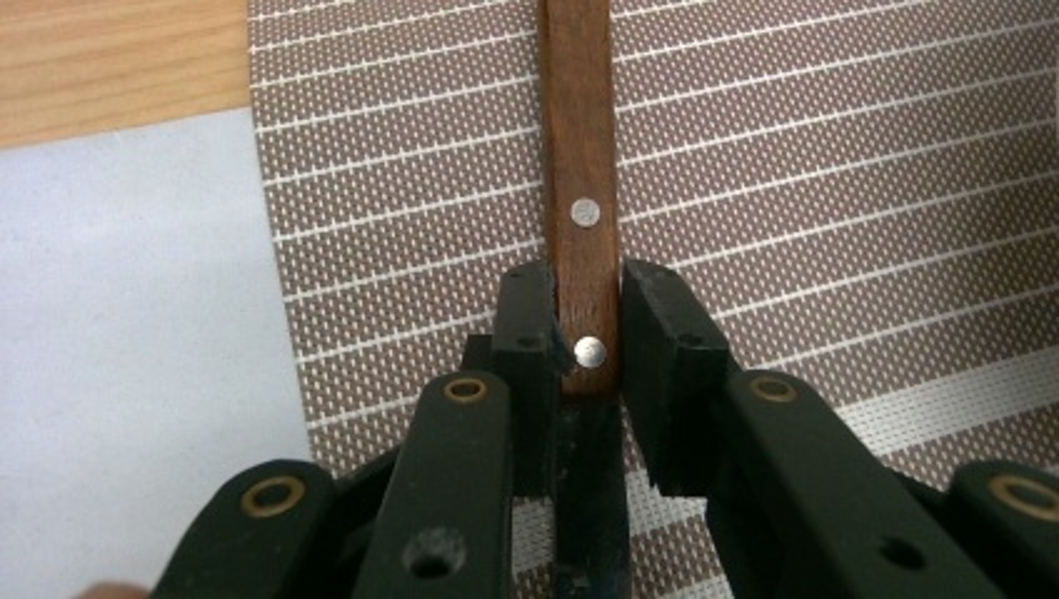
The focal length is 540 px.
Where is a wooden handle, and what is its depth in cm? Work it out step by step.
Pixel: (583, 260)
Edges: (544, 201), (614, 199)
Size in pixels = sqrt((614 - 544)^2 + (201 - 199)^2) = 70 px
Physical size ≈ 1.3 cm
Distance from the camera = focal length * physical size / size in pixels = 540 * 1.3 / 70 = 10.0 cm
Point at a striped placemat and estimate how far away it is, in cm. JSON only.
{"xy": [840, 150], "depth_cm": 12.6}
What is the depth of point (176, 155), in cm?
11.6
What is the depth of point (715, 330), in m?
0.077
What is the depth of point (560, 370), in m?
0.092
